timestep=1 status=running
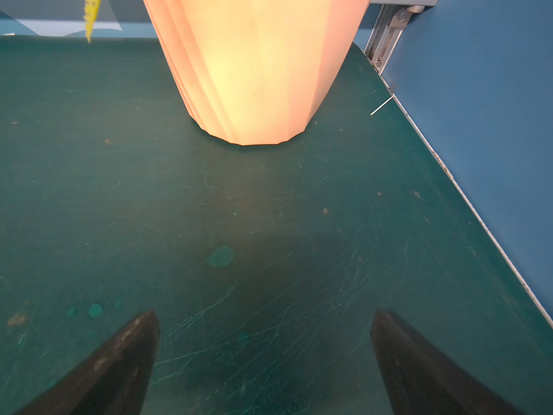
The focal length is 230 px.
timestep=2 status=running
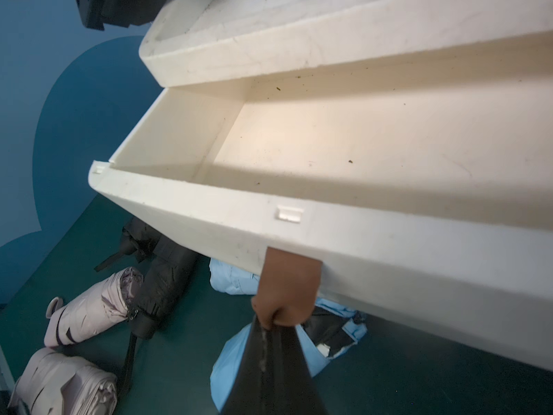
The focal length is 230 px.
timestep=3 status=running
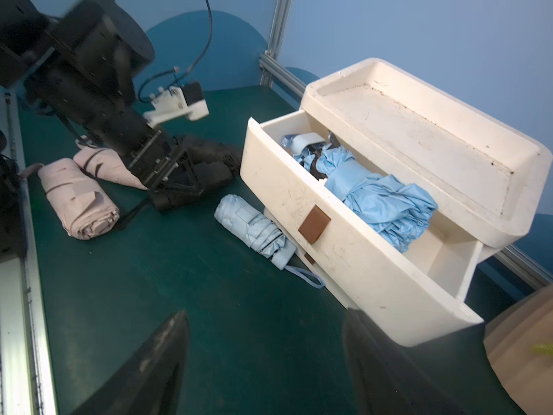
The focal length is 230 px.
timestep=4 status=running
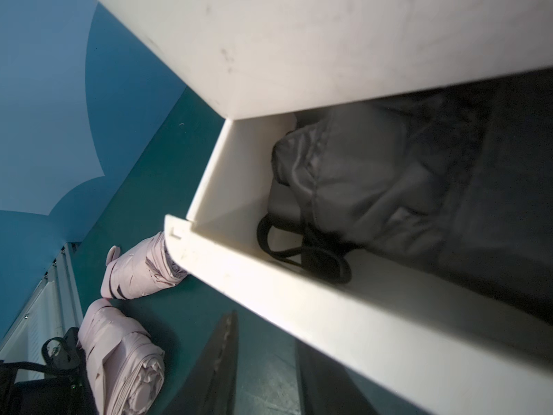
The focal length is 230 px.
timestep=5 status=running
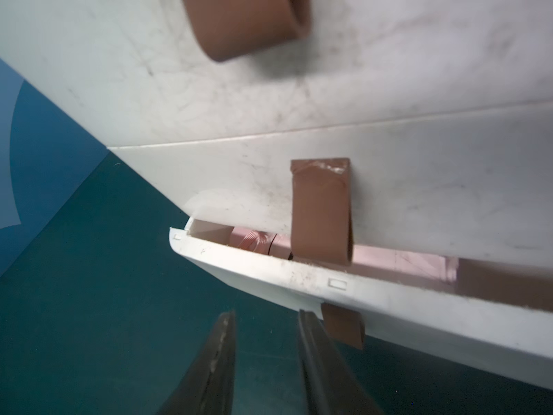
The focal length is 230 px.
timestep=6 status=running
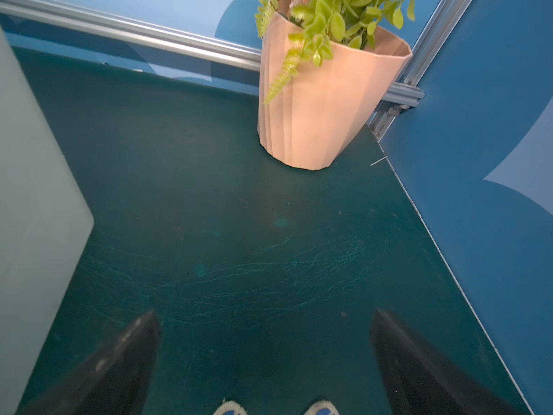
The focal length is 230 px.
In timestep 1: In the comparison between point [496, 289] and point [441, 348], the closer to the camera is point [441, 348].
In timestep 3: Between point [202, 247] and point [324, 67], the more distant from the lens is point [324, 67].
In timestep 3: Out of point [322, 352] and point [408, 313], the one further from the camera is point [322, 352].
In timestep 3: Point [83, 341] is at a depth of 28.5 centimeters.
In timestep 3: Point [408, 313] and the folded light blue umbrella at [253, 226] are 25.6 centimeters apart.
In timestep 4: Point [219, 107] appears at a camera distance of 10.0 centimeters.
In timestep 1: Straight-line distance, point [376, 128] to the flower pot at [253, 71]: 17.2 centimeters.
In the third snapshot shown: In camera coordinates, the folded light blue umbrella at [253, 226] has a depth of 41.2 centimeters.
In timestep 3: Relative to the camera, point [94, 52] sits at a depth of 21.3 centimeters.
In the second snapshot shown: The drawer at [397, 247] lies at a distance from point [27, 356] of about 57.3 centimeters.
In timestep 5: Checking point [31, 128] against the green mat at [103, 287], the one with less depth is the green mat at [103, 287].
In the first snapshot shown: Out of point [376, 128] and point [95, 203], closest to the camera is point [95, 203].
